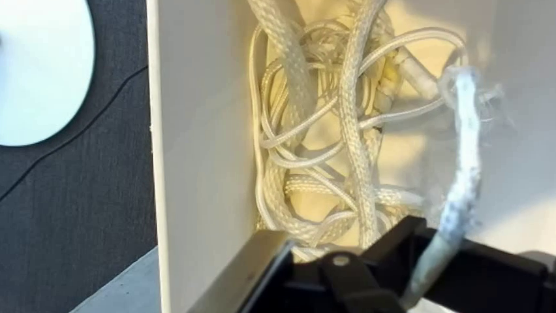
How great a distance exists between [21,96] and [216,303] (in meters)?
1.44

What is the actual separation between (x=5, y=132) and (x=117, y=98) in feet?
1.20

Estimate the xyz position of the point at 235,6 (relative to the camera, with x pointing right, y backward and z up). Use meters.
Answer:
(-0.030, -0.364, 0.109)

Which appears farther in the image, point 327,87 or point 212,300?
point 327,87

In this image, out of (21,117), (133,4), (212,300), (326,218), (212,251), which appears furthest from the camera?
(21,117)

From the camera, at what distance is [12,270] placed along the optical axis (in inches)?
59.82

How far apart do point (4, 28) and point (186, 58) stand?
1.26 m

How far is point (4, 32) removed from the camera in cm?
134.6

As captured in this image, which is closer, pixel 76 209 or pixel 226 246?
pixel 226 246

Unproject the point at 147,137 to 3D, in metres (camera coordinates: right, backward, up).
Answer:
(-0.335, -1.291, 0.047)

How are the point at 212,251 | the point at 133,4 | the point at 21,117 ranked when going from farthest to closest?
the point at 21,117 → the point at 133,4 → the point at 212,251

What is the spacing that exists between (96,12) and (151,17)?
1.11m

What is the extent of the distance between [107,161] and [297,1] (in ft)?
3.50

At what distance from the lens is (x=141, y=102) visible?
127.6 cm

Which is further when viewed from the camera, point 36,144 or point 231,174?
point 36,144

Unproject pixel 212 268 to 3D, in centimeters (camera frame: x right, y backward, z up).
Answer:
(-4.9, -36.5, -8.5)

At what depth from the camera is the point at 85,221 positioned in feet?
4.61

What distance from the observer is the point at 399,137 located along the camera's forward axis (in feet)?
1.29

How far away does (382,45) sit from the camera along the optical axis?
38.1 centimetres

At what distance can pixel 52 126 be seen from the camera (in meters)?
1.36

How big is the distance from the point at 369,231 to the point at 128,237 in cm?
110.4

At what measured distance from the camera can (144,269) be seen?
90.8 centimetres

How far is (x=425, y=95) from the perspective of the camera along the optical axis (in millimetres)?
376
